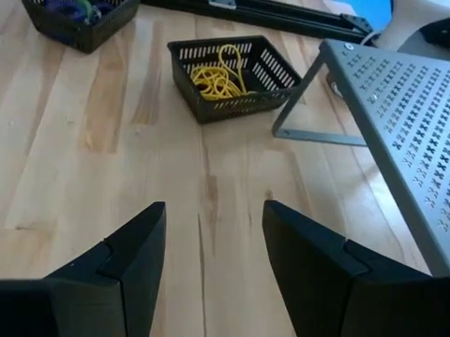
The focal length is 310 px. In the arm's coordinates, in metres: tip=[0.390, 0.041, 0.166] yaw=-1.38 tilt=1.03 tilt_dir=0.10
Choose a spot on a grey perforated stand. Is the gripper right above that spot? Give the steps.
Grey perforated stand: pixel (420, 98)
Going straight down, the gripper lands at: (171, 323)
Offset right in the image ≈ 0.201 m
Offset up in the image ≈ 0.163 m
Image right, in the arm's axes = (cos(yaw), sin(yaw)) = (cos(-1.38), sin(-1.38)) = (0.190, -0.982)
Image up, in the arm's axes = (-sin(yaw), cos(yaw)) = (0.982, 0.190)
Move = offset right × image right + offset up × image up = 0.201 × (0.190, -0.982) + 0.163 × (0.982, 0.190) = (0.198, -0.166) m
Target = tip + move = (0.390, 0.041) + (0.198, -0.166) = (0.588, -0.125) m
Distance to move = √(0.198² + (-0.166)²) = 0.258 m
Lined up (within 0.02 m)? 0.258 ≥ 0.02, so no
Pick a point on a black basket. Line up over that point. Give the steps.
Black basket: pixel (272, 79)
Going straight down, the gripper lands at: (171, 323)
Offset right in the image ≈ 0.124 m
Offset up in the image ≈ 0.311 m
Image right, in the arm's axes = (cos(yaw), sin(yaw)) = (cos(-1.38), sin(-1.38)) = (0.190, -0.982)
Image up, in the arm's axes = (-sin(yaw), cos(yaw)) = (0.982, 0.190)
Move = offset right × image right + offset up × image up = 0.124 × (0.190, -0.982) + 0.311 × (0.982, 0.190) = (0.329, -0.063) m
Target = tip + move = (0.390, 0.041) + (0.329, -0.063) = (0.719, -0.022) m
Distance to move = √(0.329² + (-0.063)²) = 0.335 m
Lined up to begin with (within 0.02 m)? 0.335 ≥ 0.02, so no
